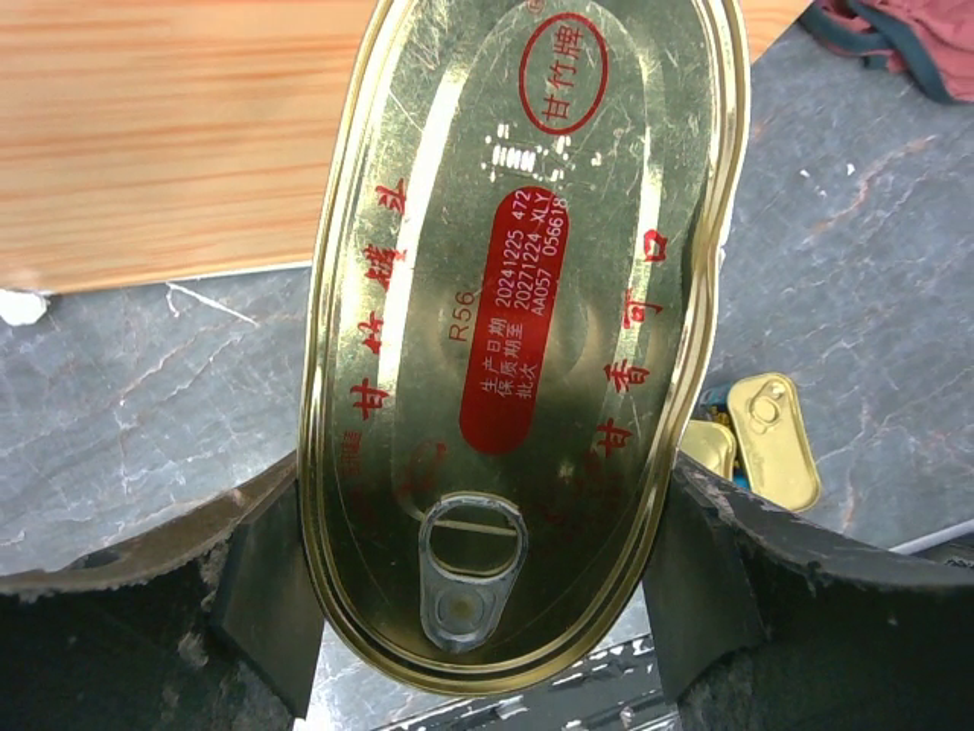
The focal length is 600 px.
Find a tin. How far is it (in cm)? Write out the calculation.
Location: (539, 153)
Endpoints: (310, 299), (705, 366)
Size in pixels = sqrt((705 - 310)^2 + (366 - 299)^2) = 401 px
Actual size: about 7.3 cm
Distance from the camera = focal length * actual size / size in pixels = 600 * 7.3 / 401 = 10.9 cm
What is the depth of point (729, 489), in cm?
10.0
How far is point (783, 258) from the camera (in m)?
0.500
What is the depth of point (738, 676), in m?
0.080
